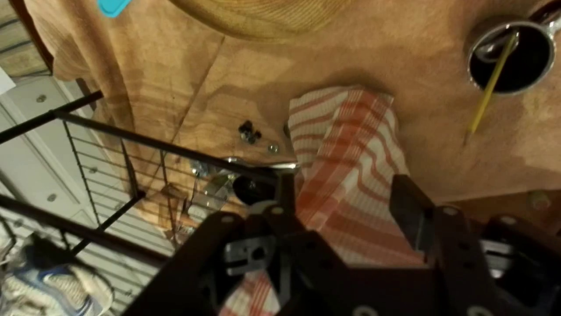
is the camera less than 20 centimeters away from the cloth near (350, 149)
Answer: No.
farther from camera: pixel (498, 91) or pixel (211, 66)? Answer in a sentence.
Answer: That's pixel (211, 66).
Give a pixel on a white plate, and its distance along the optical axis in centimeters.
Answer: I don't see the white plate anywhere in the frame.
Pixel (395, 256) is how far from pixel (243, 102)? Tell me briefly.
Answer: roughly 36.3 centimeters
